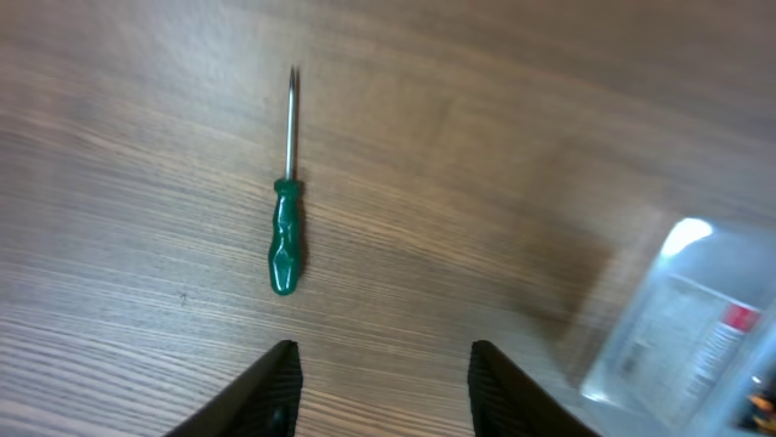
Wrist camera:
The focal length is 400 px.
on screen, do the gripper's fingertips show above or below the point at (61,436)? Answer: The gripper's fingertips appear above the point at (61,436) in the image.
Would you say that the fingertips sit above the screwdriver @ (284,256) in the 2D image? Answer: No.
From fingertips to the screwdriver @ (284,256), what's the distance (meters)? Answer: I estimate 0.159 meters.
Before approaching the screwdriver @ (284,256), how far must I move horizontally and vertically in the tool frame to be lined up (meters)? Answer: Go 0.063 meters left and 0.054 meters down.
